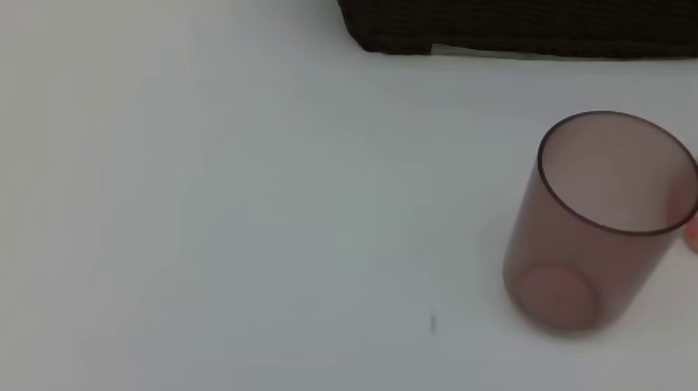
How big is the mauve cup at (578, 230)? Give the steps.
Real span: about 11.3 cm
Endpoints: (521, 310), (655, 125)
Span in the image = sqrt((655 - 521)^2 + (310 - 125)^2) = 228 px
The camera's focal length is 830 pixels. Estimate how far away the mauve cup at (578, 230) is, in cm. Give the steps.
Depth = focal length * real span / span in the image = 830 * 11.3 / 228 = 41.1 cm
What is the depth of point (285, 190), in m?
0.49
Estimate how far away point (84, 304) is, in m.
0.43
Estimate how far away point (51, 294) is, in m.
0.44
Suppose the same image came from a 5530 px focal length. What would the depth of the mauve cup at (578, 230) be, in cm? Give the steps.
Depth = focal length * real span / span in the image = 5530 * 11.3 / 228 = 274.1 cm
